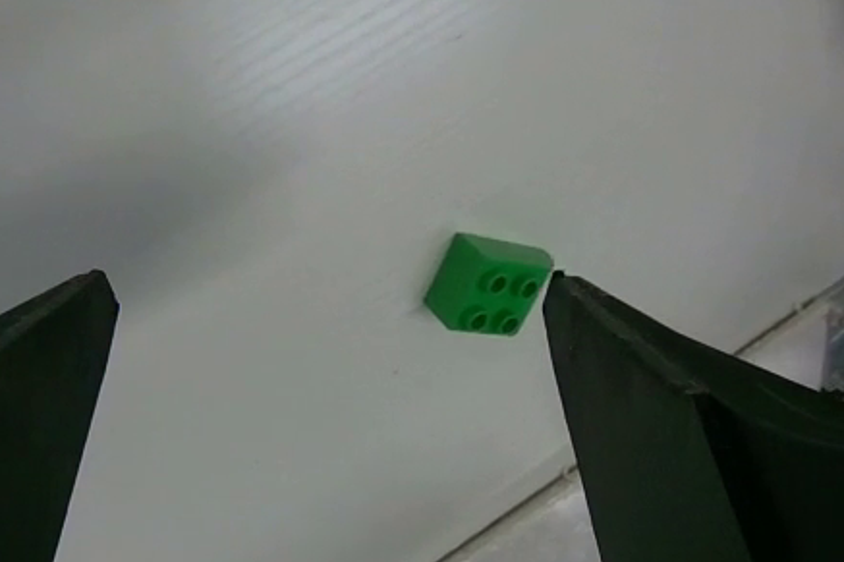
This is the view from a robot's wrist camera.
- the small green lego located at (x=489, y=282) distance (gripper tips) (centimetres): 13
